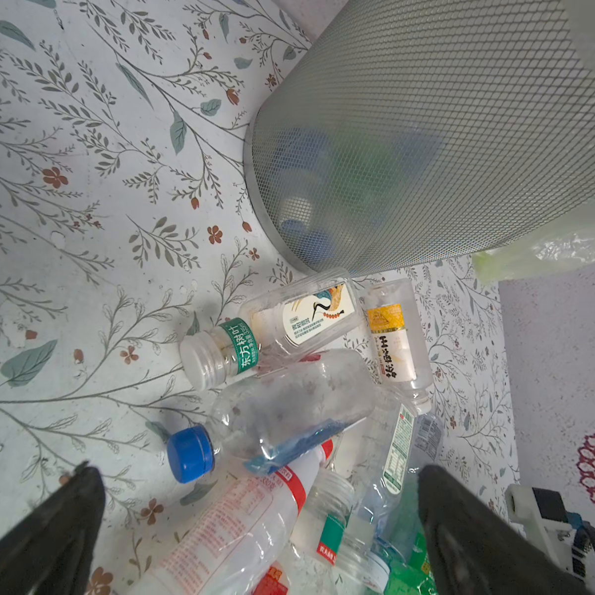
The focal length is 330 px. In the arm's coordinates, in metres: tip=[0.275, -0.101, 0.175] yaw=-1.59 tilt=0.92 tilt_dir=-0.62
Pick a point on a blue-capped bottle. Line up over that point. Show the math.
Blue-capped bottle: pixel (278, 412)
Going straight down, the gripper lands at: (111, 429)
Error right in the image ≈ 0.096 m
Error up in the image ≈ 0.009 m
Image right, in the arm's axes = (cos(yaw), sin(yaw)) = (cos(-1.59), sin(-1.59)) = (-0.019, -1.000)
Image up, in the arm's axes = (-sin(yaw), cos(yaw)) = (1.000, -0.019)
Move = error right * image right + error up * image up = 0.096 * (-0.019, -1.000) + 0.009 * (1.000, -0.019) = (0.007, -0.096) m
Target = tip + move = (0.275, -0.101) + (0.007, -0.096) = (0.282, -0.197) m
Distance to move = sqrt(0.007^2 + (-0.096)^2) = 0.096 m
Already lined up (within 0.02 m)? 0.096 >= 0.02, so no
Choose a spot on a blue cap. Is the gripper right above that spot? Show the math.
Blue cap: pixel (189, 443)
Going straight down, the gripper lands at: (111, 429)
Error right in the image ≈ 0.041 m
Error up in the image ≈ -0.007 m
Image right, in the arm's axes = (cos(yaw), sin(yaw)) = (cos(-1.59), sin(-1.59)) = (-0.019, -1.000)
Image up, in the arm's axes = (-sin(yaw), cos(yaw)) = (1.000, -0.019)
Move = error right * image right + error up * image up = 0.041 * (-0.019, -1.000) + (-0.007) * (1.000, -0.019) = (-0.008, -0.041) m
Target = tip + move = (0.275, -0.101) + (-0.008, -0.041) = (0.267, -0.142) m
Distance to move = sqrt((-0.008)^2 + (-0.041)^2) = 0.042 m
Lined up (within 0.02 m)? 0.042 >= 0.02, so no
